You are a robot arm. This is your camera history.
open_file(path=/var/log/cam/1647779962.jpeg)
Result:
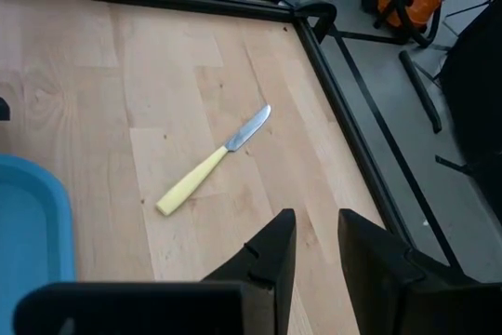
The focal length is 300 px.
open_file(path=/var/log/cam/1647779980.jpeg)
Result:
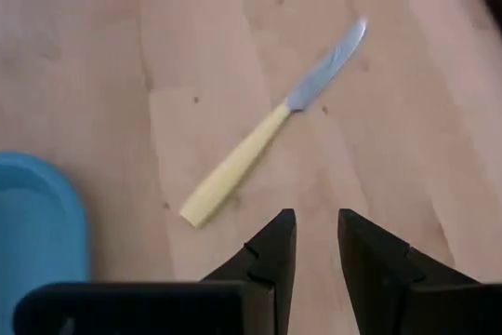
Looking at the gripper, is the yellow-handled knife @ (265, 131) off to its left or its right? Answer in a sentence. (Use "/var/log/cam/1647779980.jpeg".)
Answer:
Relative to the gripper, the yellow-handled knife @ (265, 131) is on the left.
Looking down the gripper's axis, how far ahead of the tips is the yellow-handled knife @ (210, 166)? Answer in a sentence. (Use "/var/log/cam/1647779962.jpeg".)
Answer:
The axial distance from the jaws to the yellow-handled knife @ (210, 166) is 24 cm.
